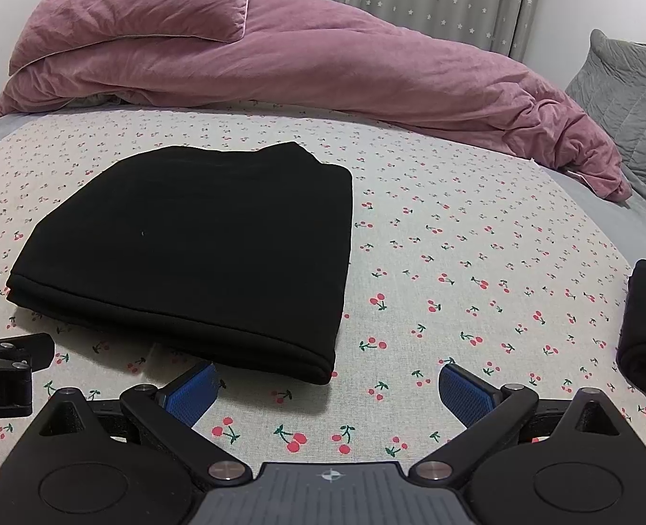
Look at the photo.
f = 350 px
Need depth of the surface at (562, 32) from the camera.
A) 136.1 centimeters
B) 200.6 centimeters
A
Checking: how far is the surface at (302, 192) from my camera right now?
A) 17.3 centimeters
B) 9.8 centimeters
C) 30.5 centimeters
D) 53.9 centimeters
C
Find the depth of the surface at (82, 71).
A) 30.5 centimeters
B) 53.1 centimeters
B
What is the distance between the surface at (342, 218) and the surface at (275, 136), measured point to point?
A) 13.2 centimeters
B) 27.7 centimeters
B
